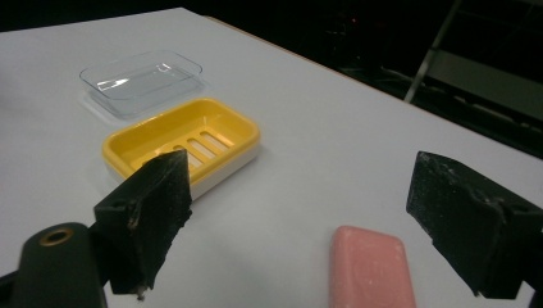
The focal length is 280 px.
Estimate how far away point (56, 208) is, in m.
0.227
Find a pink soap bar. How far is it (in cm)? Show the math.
Location: (370, 280)
Edge pixels: (332, 266), (407, 266)
Apparent size = 407 - 332 = 75 px
Actual size ≈ 5.2 cm
Distance = focal length × actual size / apparent size = 280 × 5.2 / 75 = 19.4 cm
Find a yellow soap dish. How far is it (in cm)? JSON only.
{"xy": [202, 127], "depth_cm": 30.9}
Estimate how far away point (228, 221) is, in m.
0.238
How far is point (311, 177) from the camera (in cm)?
29.0
